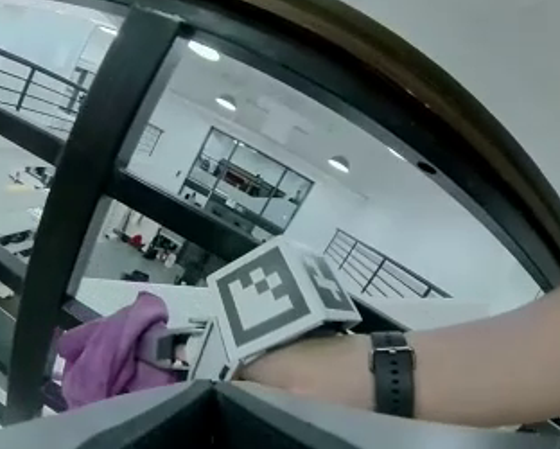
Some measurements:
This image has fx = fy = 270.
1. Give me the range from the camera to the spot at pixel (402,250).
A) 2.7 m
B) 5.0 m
B
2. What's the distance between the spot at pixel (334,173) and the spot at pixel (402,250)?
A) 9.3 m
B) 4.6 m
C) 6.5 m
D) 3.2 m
D
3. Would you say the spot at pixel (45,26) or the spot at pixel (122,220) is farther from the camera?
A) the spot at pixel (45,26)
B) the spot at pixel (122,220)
B
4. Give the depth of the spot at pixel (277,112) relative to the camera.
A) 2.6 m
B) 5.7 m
B
